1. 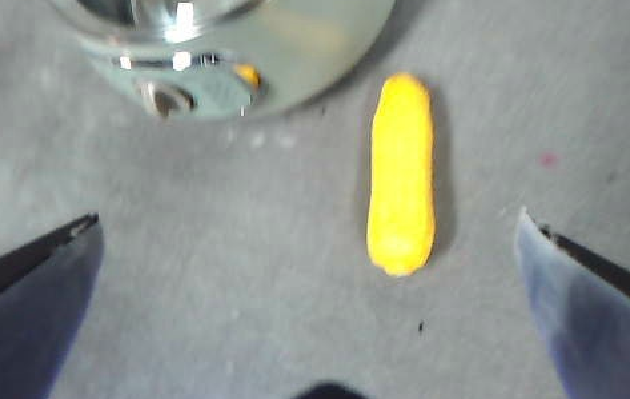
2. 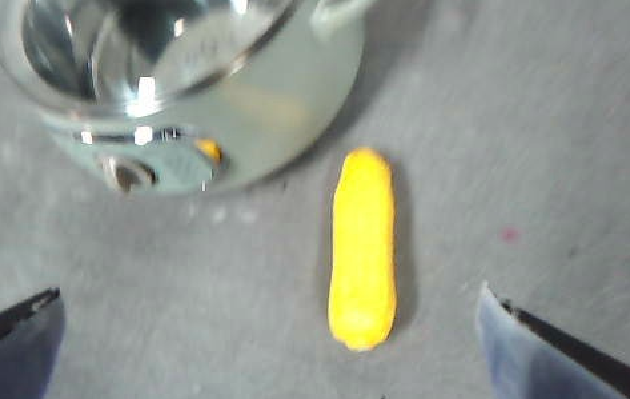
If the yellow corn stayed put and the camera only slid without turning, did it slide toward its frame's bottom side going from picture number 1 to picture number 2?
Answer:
no
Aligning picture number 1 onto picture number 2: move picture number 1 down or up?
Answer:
down
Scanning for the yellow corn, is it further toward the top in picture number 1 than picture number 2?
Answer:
yes
